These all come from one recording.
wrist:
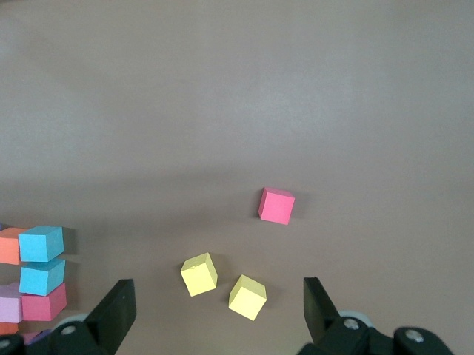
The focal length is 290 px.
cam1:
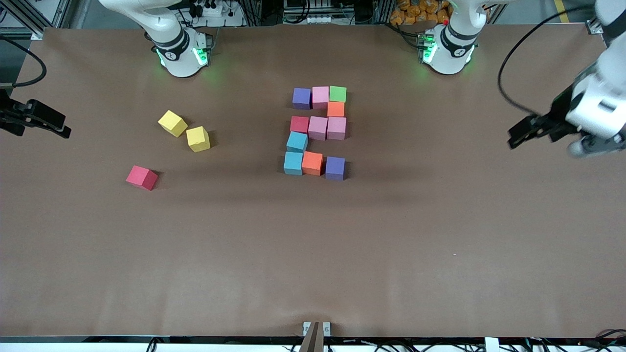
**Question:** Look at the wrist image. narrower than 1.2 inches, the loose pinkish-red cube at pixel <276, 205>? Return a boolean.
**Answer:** false

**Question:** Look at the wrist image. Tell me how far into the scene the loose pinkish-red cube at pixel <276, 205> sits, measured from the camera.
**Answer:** about 23.2 inches

